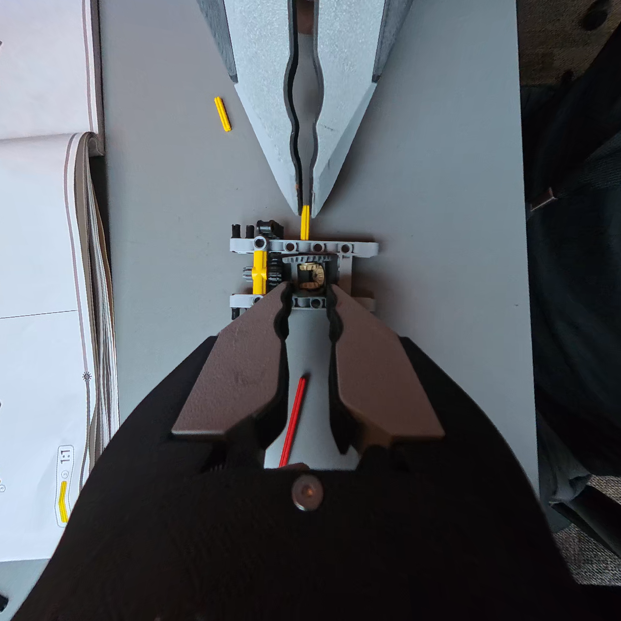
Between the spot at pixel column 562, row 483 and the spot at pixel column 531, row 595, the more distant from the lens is the spot at pixel column 562, row 483.
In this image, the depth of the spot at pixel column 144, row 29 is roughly 7.3 inches.
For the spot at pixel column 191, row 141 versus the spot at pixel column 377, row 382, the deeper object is the spot at pixel column 191, row 141.
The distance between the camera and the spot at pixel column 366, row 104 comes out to 4.6 inches.
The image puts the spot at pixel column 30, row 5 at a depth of 7.3 inches.
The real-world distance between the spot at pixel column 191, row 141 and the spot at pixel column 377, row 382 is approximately 7.7 inches.
